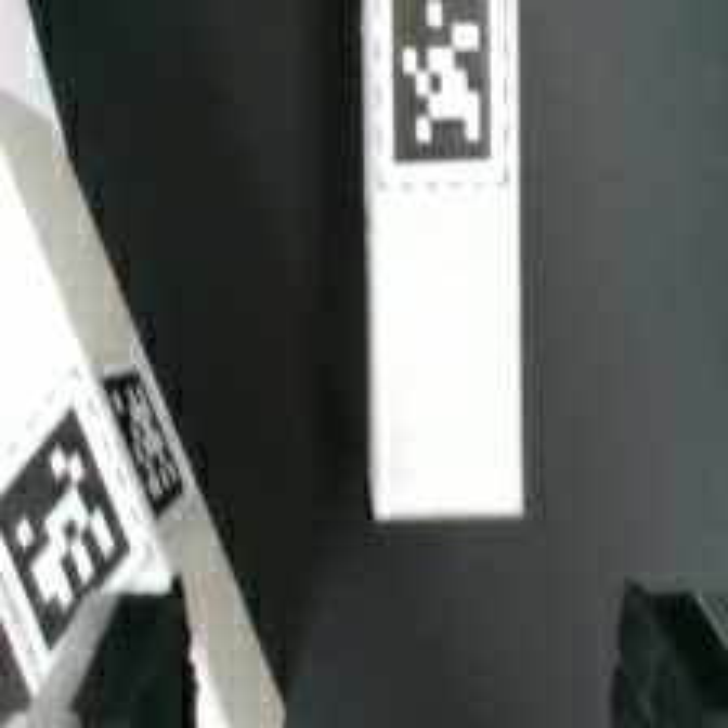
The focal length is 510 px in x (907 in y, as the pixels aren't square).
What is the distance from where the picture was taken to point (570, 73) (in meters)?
0.133

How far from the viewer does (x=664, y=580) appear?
136 millimetres

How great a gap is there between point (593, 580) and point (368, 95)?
0.301 ft

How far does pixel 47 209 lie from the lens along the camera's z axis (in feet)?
0.356

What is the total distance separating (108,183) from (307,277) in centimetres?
5.1

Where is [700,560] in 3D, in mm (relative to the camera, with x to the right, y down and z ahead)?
(88, 30, 136)

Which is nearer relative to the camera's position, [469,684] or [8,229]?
[8,229]

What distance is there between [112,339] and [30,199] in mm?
22

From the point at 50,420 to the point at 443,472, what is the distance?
0.253 feet

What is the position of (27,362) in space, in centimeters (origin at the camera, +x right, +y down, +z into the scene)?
(-6.6, 0.0, 10.0)

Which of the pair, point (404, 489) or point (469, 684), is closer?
point (404, 489)

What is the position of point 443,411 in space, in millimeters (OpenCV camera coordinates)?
(15, 6, 102)

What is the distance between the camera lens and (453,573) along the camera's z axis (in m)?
0.134

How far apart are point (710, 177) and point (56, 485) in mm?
159

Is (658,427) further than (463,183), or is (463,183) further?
(658,427)

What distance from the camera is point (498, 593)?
0.135m

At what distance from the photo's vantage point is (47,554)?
0.101 meters

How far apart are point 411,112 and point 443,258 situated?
0.057 feet

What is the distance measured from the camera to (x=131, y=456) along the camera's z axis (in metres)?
0.105

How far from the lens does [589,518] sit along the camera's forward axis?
0.135m

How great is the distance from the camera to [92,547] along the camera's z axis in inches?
3.97
